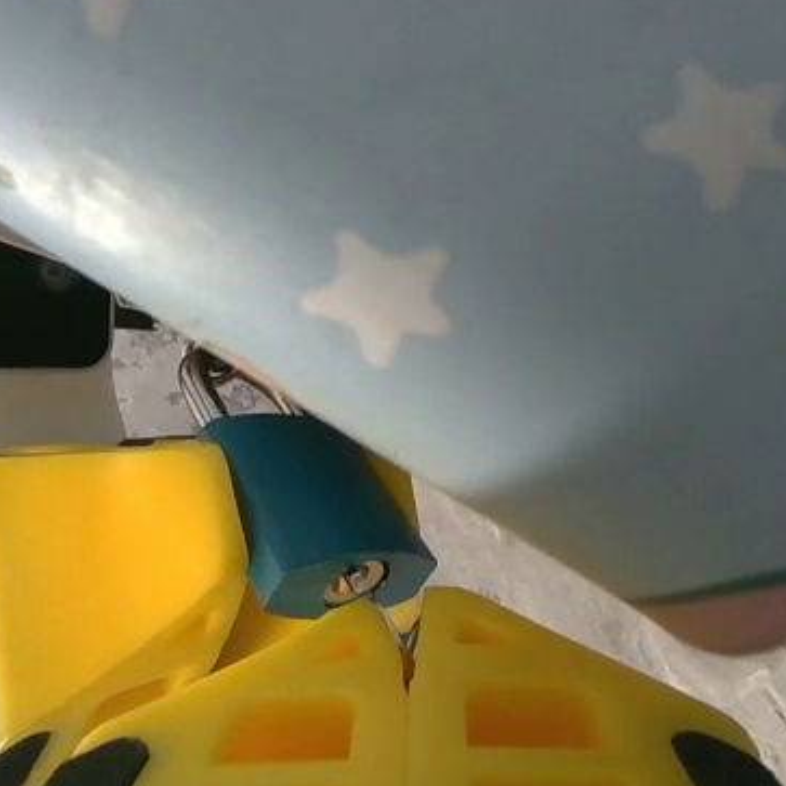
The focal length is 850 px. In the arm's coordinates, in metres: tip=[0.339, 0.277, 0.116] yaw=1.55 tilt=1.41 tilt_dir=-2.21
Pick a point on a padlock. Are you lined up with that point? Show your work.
Padlock: pixel (334, 542)
Where the gripper would land if it went straight down: (406, 641)
Error right in the picture ≈ 0.001 m
Error up in the picture ≈ 0.011 m
Picture right, in the arm's axes = (cos(yaw), sin(yaw)) = (cos(1.55), sin(1.55)) = (0.021, 1.000)
Picture up, in the arm's axes = (-sin(yaw), cos(yaw)) = (-1.000, 0.021)
Move = error right · picture right + error up · picture up = 0.001 · (0.021, 1.000) + 0.011 · (-1.000, 0.021) = (-0.011, 0.001) m
New position = tip + move = (0.339, 0.277) + (-0.011, 0.001) = (0.328, 0.278) m
Distance to move = √((-0.011)² + 0.001²) = 0.011 m
Lined up (within 0.02 m)? 0.011 < 0.02, so yes
